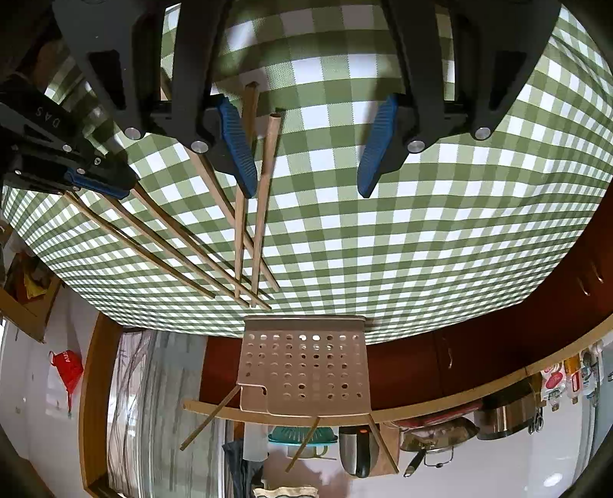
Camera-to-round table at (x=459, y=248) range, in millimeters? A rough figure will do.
About 207 millimeters
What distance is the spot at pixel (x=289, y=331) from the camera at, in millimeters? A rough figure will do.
About 319 millimeters
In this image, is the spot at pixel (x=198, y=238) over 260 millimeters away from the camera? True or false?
False
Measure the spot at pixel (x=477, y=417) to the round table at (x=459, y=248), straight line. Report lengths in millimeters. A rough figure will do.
About 976 millimeters
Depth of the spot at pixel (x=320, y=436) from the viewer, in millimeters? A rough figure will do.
About 703 millimeters
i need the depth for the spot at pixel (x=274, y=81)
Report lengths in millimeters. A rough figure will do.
About 101 millimeters
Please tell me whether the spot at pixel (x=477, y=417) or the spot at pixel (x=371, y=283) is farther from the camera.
The spot at pixel (x=477, y=417)
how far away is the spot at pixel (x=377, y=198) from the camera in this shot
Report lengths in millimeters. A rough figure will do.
About 163 millimeters
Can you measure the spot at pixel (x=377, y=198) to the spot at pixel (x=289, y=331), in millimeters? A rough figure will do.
About 230 millimeters
